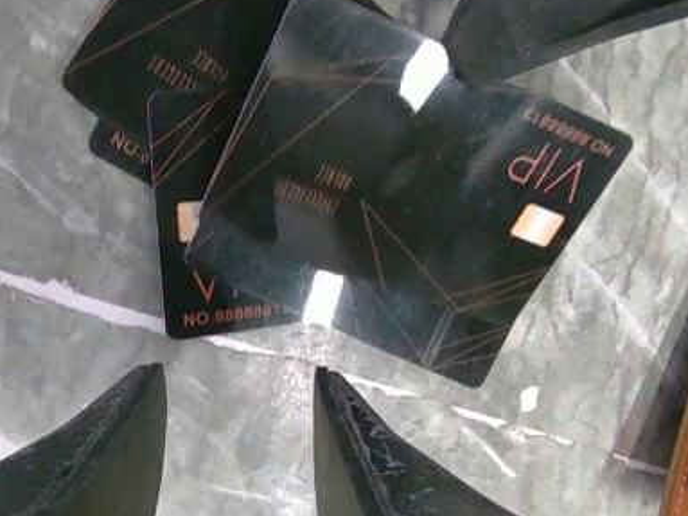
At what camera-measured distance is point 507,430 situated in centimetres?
21.6

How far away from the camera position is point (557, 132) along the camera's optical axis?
17.8 centimetres

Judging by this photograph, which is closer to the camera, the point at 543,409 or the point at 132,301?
the point at 132,301

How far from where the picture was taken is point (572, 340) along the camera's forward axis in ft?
0.71

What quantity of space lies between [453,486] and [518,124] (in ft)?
0.34

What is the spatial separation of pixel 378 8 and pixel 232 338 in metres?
0.08

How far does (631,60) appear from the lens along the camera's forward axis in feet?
0.68

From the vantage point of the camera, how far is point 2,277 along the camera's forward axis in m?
0.16

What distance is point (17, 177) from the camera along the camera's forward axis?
155mm

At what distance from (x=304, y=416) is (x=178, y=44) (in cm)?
9.2

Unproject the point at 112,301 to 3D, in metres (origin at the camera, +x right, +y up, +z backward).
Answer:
(-0.051, -0.010, -0.167)

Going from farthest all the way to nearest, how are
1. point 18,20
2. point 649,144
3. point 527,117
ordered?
point 649,144, point 527,117, point 18,20

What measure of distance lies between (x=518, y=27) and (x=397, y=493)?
0.324 feet

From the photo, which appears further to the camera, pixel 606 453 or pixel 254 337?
pixel 606 453

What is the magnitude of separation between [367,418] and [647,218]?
0.438 feet

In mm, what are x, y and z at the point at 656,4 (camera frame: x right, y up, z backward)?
(56, 45, -147)

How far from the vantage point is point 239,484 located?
188mm

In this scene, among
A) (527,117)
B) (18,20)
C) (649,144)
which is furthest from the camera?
(649,144)

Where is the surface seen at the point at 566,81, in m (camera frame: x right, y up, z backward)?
(0.054, 0.043, -0.200)

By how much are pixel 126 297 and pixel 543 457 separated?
12.6cm

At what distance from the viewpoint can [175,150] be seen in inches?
6.43

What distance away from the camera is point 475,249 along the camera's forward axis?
187mm
